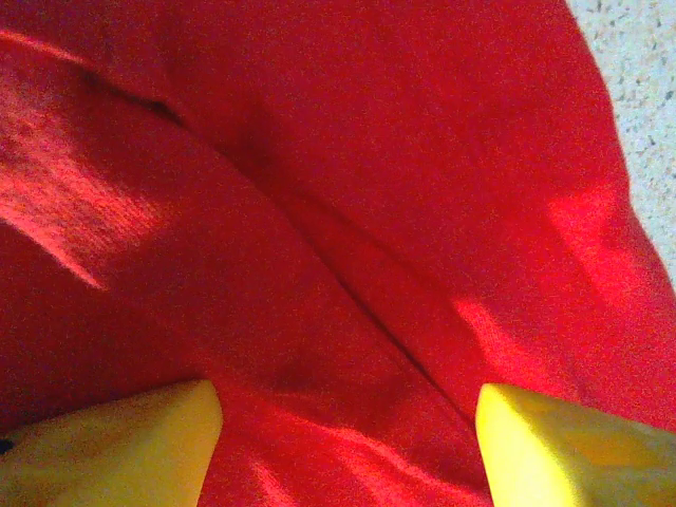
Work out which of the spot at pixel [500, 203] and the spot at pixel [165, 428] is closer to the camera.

the spot at pixel [165, 428]

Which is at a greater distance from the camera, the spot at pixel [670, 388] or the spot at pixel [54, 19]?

the spot at pixel [670, 388]

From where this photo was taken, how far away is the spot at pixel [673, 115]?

147mm

